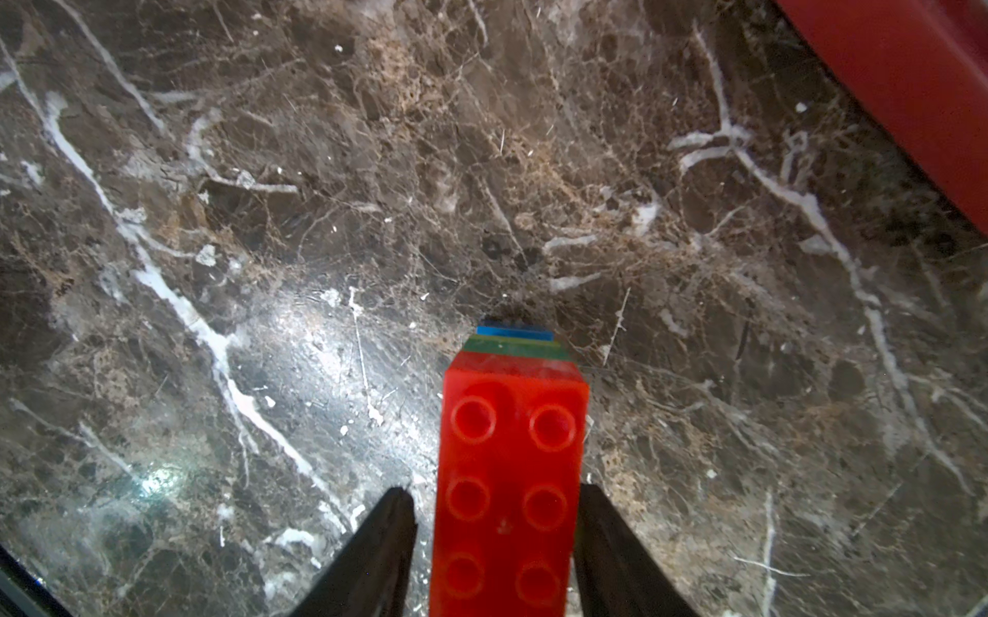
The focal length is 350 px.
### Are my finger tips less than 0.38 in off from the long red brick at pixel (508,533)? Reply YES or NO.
NO

